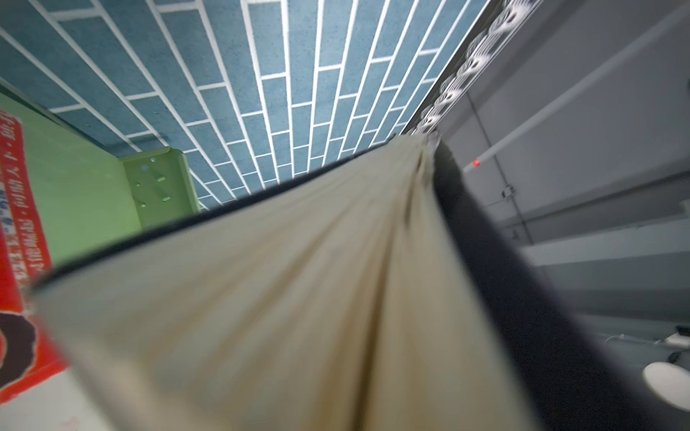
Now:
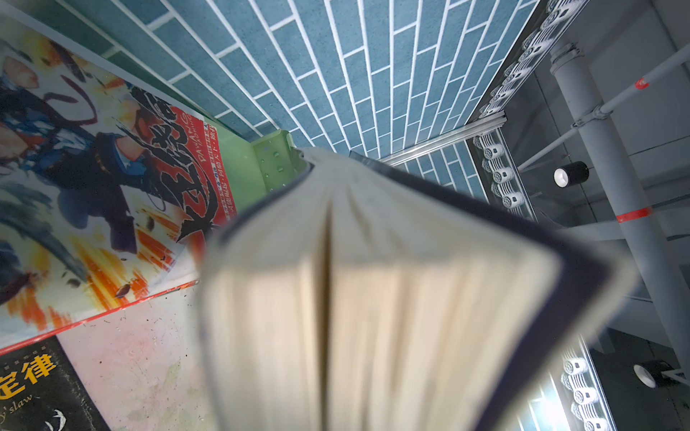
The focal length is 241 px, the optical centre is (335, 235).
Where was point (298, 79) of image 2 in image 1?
[199, 88]
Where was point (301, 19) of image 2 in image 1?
[207, 13]
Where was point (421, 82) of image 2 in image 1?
[340, 127]
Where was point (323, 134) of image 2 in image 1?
[231, 162]
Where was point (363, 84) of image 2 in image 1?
[281, 114]
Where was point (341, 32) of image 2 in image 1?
[260, 48]
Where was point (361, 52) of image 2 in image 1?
[282, 79]
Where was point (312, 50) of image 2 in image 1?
[220, 58]
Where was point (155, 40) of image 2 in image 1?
out of view
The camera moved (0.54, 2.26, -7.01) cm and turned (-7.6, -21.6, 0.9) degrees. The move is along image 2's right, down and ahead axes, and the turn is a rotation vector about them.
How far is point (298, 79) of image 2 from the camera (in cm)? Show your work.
Same point in image 1: (199, 88)
Lens distortion: small, but non-square pixels can throw off triangulation
Depth by eye ≈ 40.8 cm
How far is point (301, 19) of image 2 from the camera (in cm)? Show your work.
Same point in image 1: (207, 13)
Lens distortion: small, but non-square pixels can throw off triangulation
Depth by eye ≈ 31.7 cm
